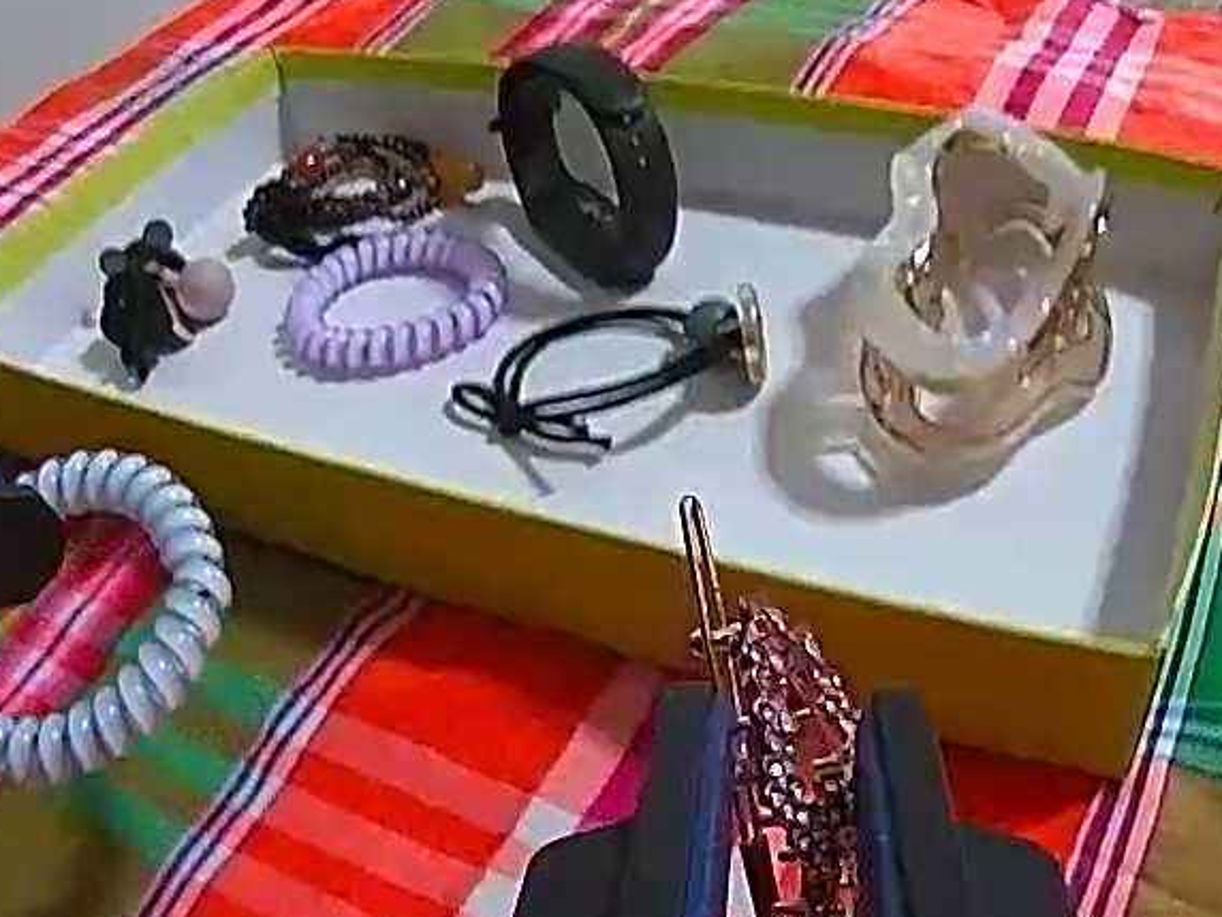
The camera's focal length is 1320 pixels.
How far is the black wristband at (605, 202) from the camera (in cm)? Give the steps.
Physical span ≈ 6.0 cm
Opposite edges: (549, 48), (637, 289)
Apparent span = √((637 - 549)² + (289 - 48)²) = 257 px
Distance from the camera = focal length · physical span / apparent span = 1320 · 6.0 / 257 = 30.8 cm
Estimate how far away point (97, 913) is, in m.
0.19
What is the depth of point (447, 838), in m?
0.20
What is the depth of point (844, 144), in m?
0.32
